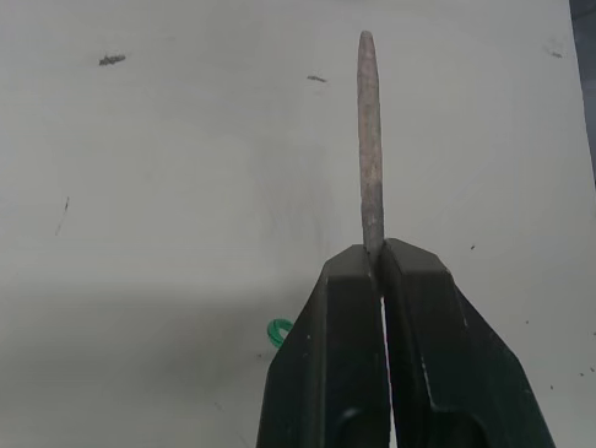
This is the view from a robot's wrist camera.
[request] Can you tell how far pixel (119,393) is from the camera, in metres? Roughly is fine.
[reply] About 0.13m.
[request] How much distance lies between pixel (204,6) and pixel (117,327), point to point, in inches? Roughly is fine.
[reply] About 4in.
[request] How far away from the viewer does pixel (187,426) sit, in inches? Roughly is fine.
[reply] About 5in.
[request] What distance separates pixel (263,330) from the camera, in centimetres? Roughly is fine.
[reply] About 13cm.
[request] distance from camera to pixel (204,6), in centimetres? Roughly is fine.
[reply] About 16cm.
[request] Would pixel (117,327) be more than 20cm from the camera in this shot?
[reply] Nope.
